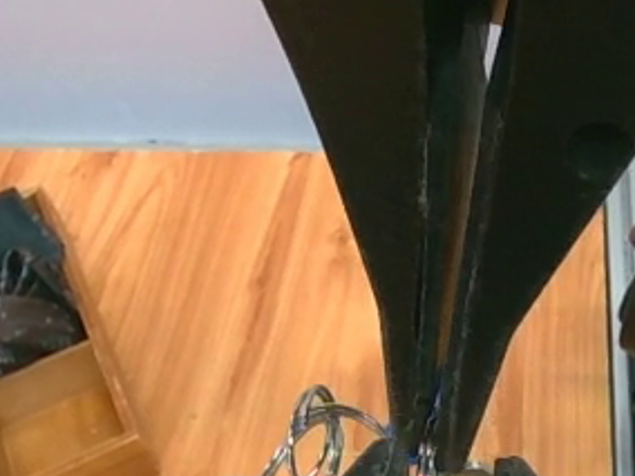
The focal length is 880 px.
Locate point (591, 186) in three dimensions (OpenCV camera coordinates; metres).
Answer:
(0.032, -0.006, 0.102)

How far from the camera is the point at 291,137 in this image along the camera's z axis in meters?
0.85

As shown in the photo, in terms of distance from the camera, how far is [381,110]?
102mm

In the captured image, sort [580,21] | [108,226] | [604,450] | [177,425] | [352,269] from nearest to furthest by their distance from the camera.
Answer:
[580,21]
[604,450]
[177,425]
[352,269]
[108,226]

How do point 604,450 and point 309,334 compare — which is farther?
point 309,334

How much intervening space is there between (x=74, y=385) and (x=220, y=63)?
0.32 meters

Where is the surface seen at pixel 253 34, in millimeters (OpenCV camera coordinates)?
(-50, -168, 777)

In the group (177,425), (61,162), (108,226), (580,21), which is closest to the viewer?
(580,21)

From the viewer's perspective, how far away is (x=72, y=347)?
1.953ft

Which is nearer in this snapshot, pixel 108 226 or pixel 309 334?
pixel 309 334

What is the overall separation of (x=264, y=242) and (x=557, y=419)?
0.27 meters

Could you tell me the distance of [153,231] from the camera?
0.73 metres

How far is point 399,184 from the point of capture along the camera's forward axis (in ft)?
0.36

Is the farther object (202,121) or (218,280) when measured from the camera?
(202,121)

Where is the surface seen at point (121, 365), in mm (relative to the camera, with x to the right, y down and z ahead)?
(-137, 92, 641)

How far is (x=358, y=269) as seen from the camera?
0.67 meters

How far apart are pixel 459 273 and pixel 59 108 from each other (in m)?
0.80

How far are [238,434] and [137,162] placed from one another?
0.30m

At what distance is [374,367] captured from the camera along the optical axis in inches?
23.79

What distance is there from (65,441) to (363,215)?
1.739 ft

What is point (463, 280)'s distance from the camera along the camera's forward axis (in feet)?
0.40

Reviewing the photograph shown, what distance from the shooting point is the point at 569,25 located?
8.3 cm

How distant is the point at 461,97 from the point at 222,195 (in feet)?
2.14
